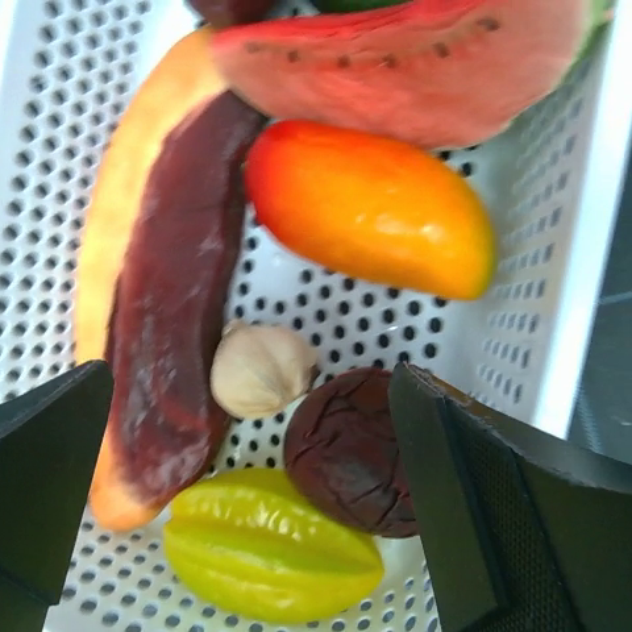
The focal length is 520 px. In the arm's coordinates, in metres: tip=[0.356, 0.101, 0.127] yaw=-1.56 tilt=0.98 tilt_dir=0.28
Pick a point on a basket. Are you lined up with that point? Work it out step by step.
Basket: at (66, 62)
Spot straight below the gripper: (317, 367)
Error right in the image ≈ -0.116 m
Error up in the image ≈ 0.144 m
Image right, in the arm's axes = (cos(yaw), sin(yaw)) = (cos(-1.56), sin(-1.56)) = (0.011, -1.000)
Image up, in the arm's axes = (-sin(yaw), cos(yaw)) = (1.000, 0.011)
Move = error right * image right + error up * image up = -0.116 * (0.011, -1.000) + 0.144 * (1.000, 0.011) = (0.143, 0.118) m
New position = tip + move = (0.356, 0.101) + (0.143, 0.118) = (0.499, 0.219) m
Length of the move = sqrt(0.143^2 + 0.118^2) = 0.185 m
Lined up (within 0.02 m)? 0.185 >= 0.02, so no
